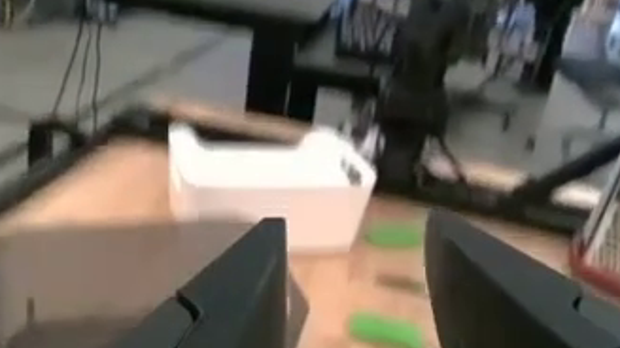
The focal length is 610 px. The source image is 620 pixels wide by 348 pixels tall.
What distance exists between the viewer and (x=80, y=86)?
3.29m

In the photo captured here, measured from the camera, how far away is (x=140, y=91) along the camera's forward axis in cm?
341.0

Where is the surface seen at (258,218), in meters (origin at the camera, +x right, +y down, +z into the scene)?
(-0.048, 0.040, 0.570)

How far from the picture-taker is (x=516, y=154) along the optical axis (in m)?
3.25

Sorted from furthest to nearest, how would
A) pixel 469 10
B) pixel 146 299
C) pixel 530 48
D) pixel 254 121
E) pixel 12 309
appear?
pixel 254 121
pixel 530 48
pixel 469 10
pixel 146 299
pixel 12 309

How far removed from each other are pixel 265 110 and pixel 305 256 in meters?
0.56

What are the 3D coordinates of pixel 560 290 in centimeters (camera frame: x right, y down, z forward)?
(3.1, 1.4, 7.6)

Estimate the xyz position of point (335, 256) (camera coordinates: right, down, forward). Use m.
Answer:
(0.025, 0.081, 0.618)

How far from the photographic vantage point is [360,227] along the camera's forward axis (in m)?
0.68

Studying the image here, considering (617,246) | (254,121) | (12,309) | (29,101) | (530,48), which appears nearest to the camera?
(12,309)

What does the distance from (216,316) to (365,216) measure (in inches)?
25.16

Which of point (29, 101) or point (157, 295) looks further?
point (29, 101)

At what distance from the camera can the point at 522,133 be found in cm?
353.2

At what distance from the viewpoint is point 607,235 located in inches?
24.91

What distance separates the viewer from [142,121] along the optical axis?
80.6 cm

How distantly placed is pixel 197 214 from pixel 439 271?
0.48 m

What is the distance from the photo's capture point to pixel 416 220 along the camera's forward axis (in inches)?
28.06

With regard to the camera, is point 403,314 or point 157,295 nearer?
point 157,295

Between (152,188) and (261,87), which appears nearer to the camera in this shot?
(152,188)

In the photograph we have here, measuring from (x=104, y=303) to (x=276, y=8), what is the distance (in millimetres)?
715

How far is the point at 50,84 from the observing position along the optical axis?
10.910 feet

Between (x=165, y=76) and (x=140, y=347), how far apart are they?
148.57 inches

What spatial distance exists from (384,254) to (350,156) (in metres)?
0.11
